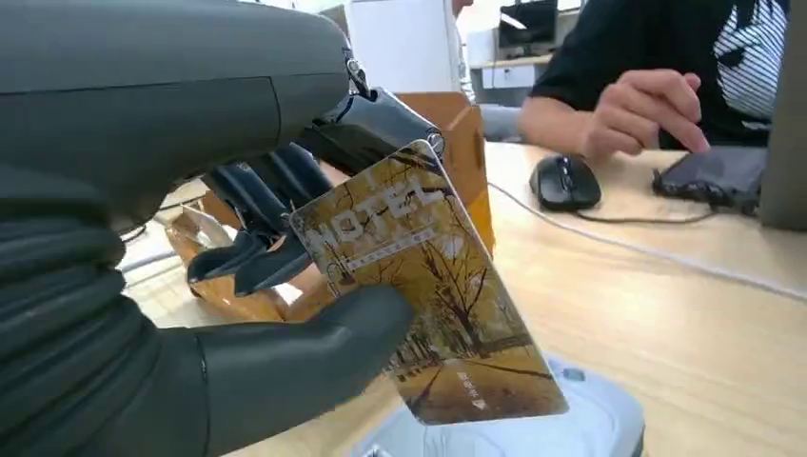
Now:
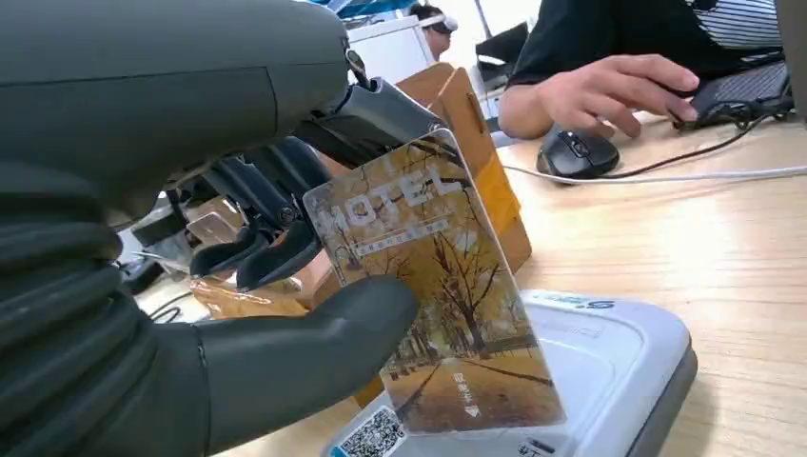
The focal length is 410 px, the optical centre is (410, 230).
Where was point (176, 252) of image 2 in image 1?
hidden
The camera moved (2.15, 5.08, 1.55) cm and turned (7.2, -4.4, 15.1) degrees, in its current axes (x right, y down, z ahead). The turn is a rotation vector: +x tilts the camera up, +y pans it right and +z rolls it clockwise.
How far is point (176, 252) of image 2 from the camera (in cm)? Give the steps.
In image 1: hidden, so can't triangulate
Depth by eye ≈ 82.3 cm
